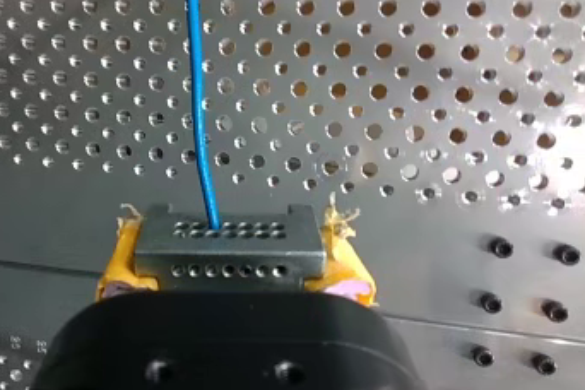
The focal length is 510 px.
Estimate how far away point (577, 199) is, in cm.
24.9
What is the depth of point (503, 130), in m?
0.251
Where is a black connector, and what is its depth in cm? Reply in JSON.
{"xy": [500, 245], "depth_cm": 26.0}
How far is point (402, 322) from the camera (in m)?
0.282
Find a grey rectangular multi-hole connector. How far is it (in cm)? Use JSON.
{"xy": [262, 254], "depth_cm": 11.3}
